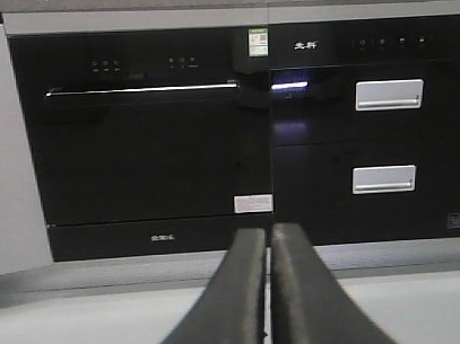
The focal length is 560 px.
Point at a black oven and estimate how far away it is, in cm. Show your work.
Location: (147, 123)
Opposite edges: (30, 148), (268, 131)
Size in pixels = √((268 − 30)² + (148 − 131)²) = 239 px
Physical size ≈ 57.3 cm
Distance from the camera = focal length × physical size ÷ size in pixels = 560 × 57.3 ÷ 239 = 134.3 cm
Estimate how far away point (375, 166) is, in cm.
144.4
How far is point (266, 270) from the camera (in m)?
0.106
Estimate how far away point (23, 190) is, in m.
1.395
